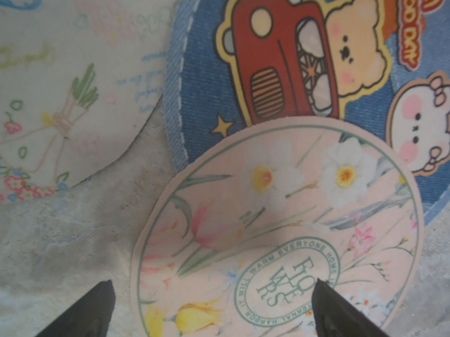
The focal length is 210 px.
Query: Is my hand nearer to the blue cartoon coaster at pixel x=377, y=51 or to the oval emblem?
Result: oval emblem
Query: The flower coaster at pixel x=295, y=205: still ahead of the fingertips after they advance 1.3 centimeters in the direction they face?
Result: Yes
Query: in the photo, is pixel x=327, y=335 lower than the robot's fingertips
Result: Yes
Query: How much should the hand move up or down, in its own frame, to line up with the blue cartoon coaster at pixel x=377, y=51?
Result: 8.8 centimeters up
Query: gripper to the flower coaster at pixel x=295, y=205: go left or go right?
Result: right
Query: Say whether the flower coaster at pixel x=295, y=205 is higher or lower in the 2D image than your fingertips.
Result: Higher
